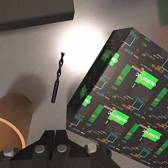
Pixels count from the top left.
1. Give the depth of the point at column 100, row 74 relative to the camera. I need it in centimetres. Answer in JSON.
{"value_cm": 14.8}
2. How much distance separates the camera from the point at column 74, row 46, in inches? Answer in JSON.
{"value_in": 7.5}
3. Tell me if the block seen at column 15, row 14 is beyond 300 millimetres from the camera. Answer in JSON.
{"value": false}
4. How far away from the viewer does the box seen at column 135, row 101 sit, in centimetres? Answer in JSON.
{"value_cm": 15.8}
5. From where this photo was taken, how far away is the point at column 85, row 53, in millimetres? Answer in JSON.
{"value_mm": 196}
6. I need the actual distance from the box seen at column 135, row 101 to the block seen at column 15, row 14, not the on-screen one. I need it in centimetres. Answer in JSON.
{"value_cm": 14.7}
